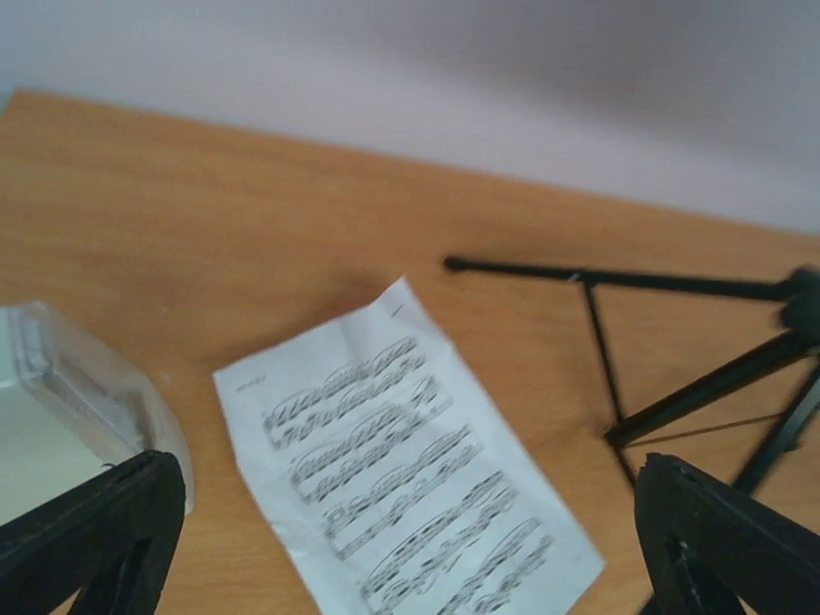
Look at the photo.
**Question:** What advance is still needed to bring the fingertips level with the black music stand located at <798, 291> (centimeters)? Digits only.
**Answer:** 19.6

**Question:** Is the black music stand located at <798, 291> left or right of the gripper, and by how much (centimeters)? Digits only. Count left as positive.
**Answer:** -22.5

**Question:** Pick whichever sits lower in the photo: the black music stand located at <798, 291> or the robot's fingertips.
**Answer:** the robot's fingertips

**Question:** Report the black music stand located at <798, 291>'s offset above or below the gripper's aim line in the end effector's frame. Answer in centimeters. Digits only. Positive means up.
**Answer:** -4.8

